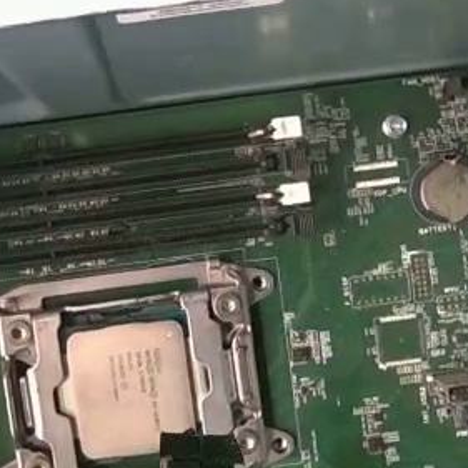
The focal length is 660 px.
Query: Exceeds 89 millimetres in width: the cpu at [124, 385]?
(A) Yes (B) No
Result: (B) No
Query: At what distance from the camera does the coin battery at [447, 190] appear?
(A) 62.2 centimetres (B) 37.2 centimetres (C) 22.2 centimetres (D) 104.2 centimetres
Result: (C) 22.2 centimetres
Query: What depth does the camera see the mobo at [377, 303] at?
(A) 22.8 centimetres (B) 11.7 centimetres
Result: (A) 22.8 centimetres
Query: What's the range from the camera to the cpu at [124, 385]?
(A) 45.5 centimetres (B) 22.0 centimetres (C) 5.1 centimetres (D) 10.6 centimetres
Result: (B) 22.0 centimetres
